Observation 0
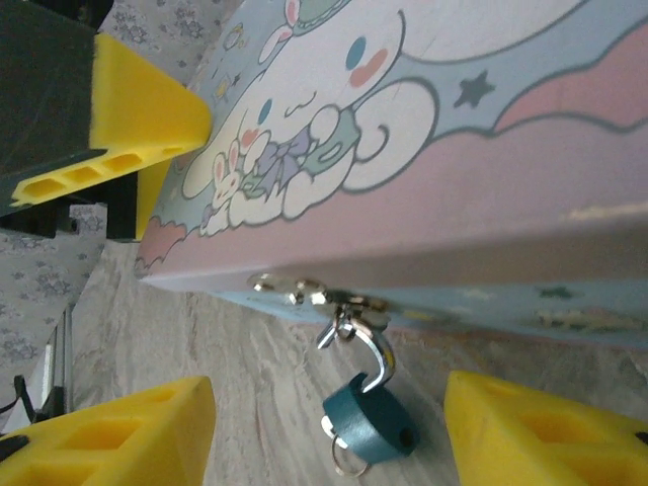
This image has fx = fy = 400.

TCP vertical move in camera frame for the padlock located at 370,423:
down
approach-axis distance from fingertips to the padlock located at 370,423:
0.6 centimeters
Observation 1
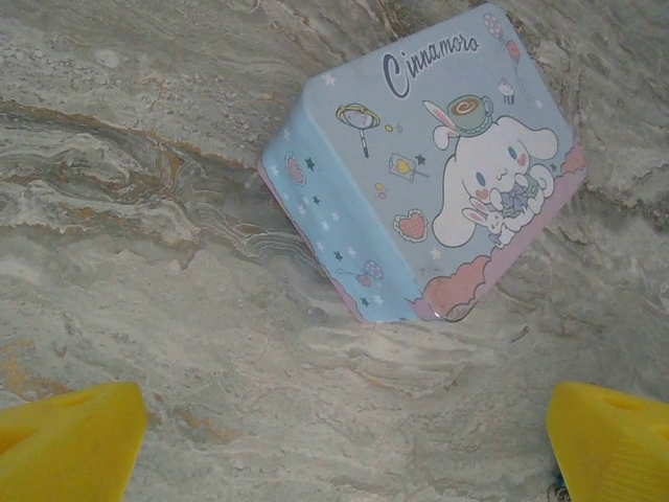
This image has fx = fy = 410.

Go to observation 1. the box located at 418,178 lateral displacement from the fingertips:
3.5 centimeters right
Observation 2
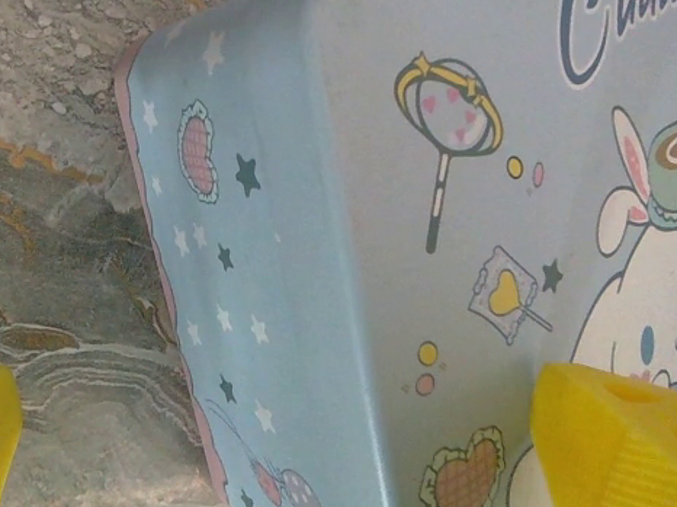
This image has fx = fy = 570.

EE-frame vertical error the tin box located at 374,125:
4.8 centimeters up
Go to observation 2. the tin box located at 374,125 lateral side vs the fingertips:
right
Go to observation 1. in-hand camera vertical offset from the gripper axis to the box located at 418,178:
1.9 centimeters up
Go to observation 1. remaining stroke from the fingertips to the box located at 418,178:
12.3 centimeters
